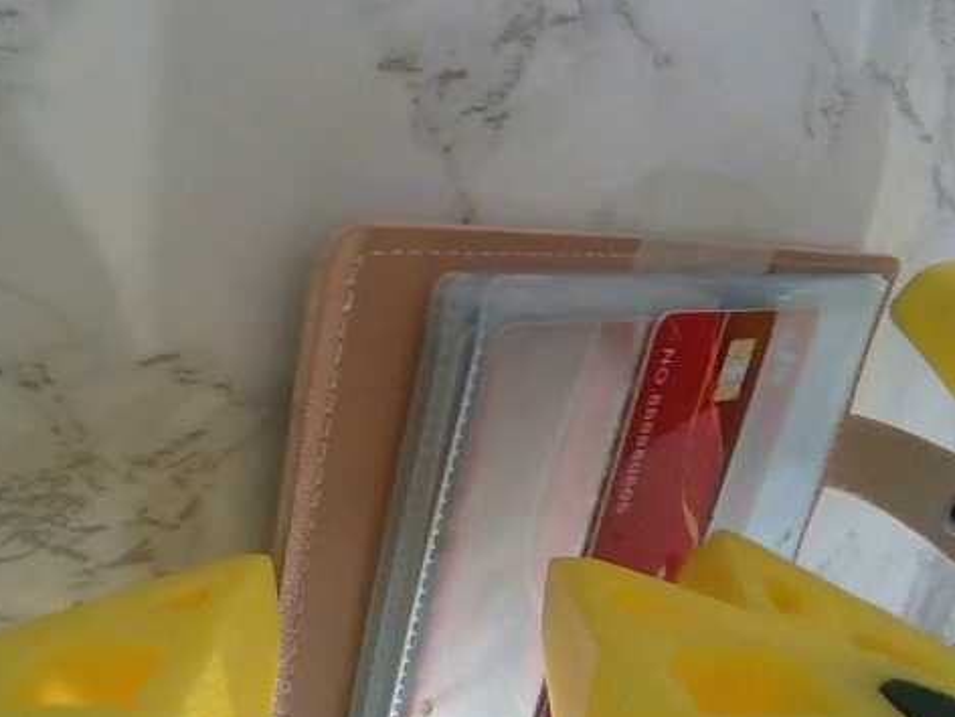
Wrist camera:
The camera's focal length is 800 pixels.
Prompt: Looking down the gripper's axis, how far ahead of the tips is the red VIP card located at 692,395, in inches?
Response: About 1.5 in, forward only.

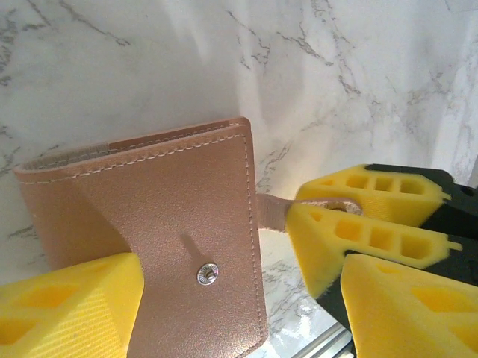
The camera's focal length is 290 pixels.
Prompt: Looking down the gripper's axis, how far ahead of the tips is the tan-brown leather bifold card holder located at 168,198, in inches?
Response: About 0.3 in, forward only.

